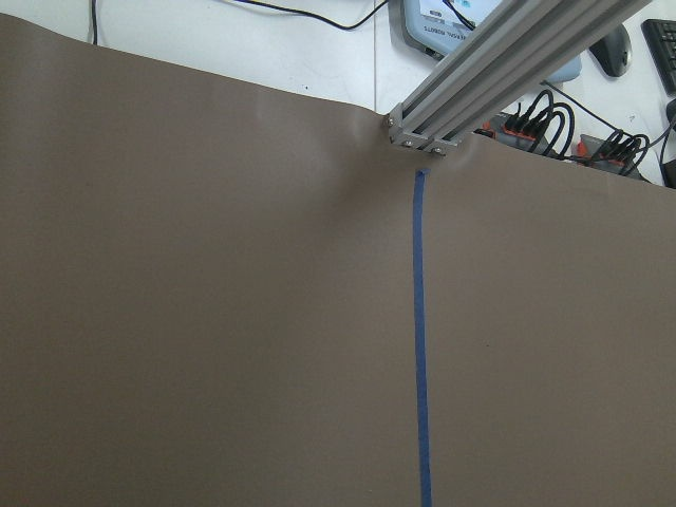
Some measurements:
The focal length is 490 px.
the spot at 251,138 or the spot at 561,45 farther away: The spot at 251,138.
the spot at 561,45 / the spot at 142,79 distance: 31.3 cm.
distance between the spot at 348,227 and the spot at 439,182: 11.5 cm.
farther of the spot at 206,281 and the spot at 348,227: The spot at 348,227.
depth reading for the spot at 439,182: 48.1 cm.
